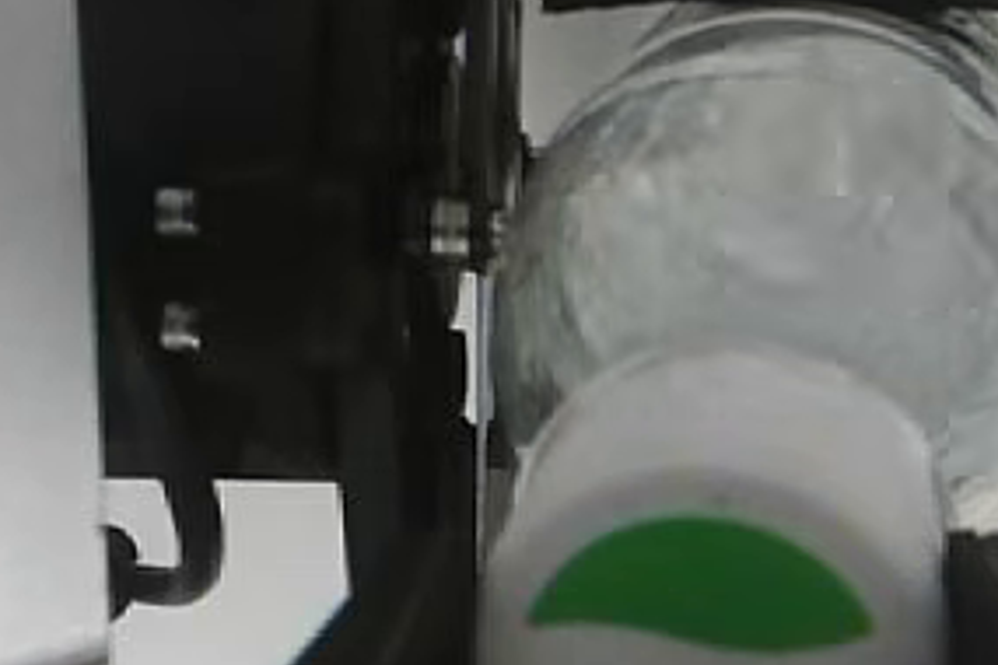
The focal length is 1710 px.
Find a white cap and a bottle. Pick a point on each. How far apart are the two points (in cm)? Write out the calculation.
White cap: at (712, 582), depth ≈ 10.7 cm
Bottle: at (789, 295), depth ≈ 15.7 cm
Difference in the image plane ≈ 1.9 cm
Depth difference = 15.7 − 10.7 = 5.0 cm
Distance = √(difference in the image plane² + depth difference²) = √(1.9² + 5.0²) = 5.3 cm
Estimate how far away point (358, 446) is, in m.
0.197
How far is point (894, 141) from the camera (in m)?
0.163
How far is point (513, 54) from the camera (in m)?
0.199
